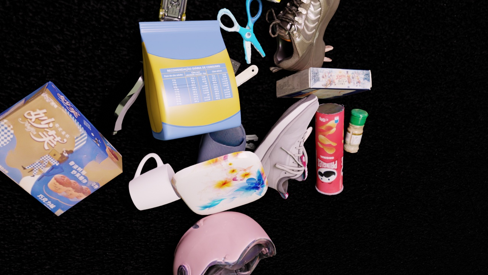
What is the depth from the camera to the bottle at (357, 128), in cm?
89.7
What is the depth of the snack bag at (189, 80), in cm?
64.6
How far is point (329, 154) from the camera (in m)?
0.840
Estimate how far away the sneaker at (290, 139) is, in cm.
75.9
